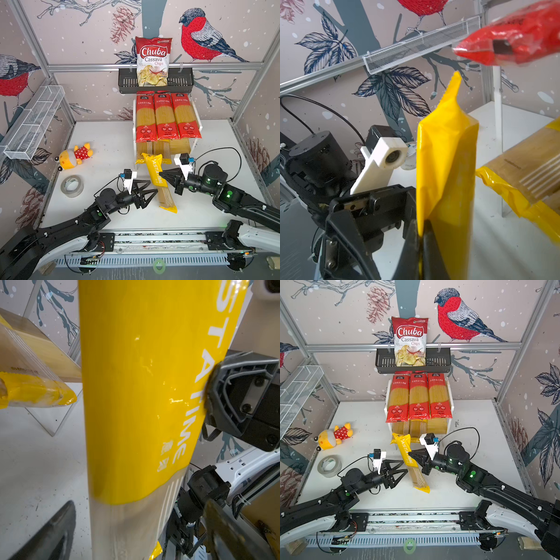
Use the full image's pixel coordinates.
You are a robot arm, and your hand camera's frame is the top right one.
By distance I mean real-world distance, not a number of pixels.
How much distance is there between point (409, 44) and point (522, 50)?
1.828ft

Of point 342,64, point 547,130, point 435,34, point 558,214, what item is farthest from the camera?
point 435,34

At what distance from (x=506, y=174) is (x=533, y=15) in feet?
0.570

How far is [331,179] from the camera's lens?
234mm

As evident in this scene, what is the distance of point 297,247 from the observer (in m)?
0.457

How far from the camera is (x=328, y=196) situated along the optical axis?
24.5 cm

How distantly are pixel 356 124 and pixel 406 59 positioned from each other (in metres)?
0.318

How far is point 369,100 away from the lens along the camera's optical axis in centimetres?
64.7

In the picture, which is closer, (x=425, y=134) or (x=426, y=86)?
(x=425, y=134)

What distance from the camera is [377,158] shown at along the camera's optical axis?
0.183 m

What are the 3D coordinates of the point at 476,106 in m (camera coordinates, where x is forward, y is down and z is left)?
(0.860, -0.171, -0.309)

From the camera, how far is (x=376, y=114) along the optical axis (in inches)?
26.68

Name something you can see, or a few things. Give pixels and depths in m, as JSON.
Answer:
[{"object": "overhanging red packs", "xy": [537, 36], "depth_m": 0.094}, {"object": "yellow pack", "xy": [447, 157], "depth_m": 0.085}]

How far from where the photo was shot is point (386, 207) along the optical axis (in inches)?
8.09

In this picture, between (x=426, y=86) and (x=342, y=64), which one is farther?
(x=426, y=86)

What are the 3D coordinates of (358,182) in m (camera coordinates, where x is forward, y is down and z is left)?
(0.211, 0.053, 0.081)

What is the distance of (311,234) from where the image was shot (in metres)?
0.476

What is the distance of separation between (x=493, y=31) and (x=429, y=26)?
2.008 ft
